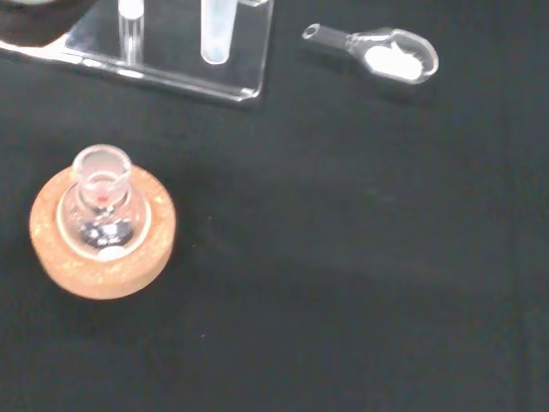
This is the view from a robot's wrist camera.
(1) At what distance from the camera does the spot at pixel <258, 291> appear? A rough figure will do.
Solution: In camera coordinates, the spot at pixel <258, 291> has a depth of 384 mm.
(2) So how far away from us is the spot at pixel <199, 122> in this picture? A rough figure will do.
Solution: The spot at pixel <199, 122> sits 425 mm from the camera.
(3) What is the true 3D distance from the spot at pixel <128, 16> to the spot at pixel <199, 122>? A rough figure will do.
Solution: The real-world distance between the spot at pixel <128, 16> and the spot at pixel <199, 122> is approximately 93 mm.
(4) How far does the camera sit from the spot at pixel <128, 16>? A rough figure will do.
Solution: From the lens, the spot at pixel <128, 16> is about 440 mm away.
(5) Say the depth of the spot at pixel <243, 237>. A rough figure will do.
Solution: The camera sees the spot at pixel <243, 237> at a depth of 397 mm.
